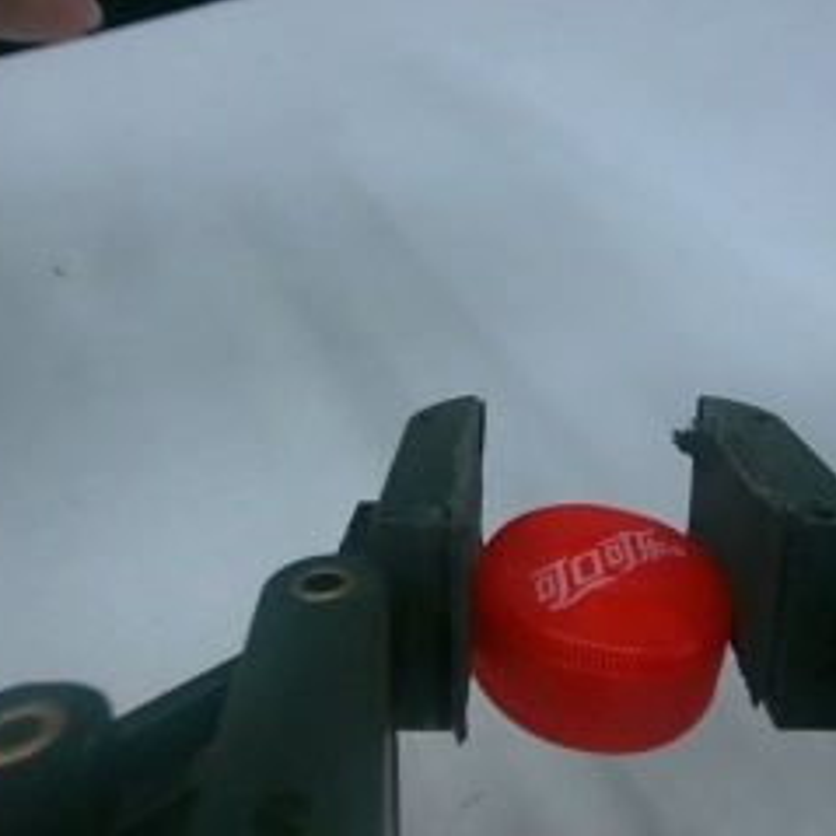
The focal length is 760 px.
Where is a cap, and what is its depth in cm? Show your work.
Pixel: (603, 627)
Edge pixels: (601, 505), (601, 753)
Apparent size = 753 - 505 = 248 px
True size ≈ 2.7 cm
Depth = focal length × true size / apparent size = 760 × 2.7 / 248 = 8.3 cm
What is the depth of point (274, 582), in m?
0.068
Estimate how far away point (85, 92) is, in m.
0.329
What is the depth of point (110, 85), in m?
0.330
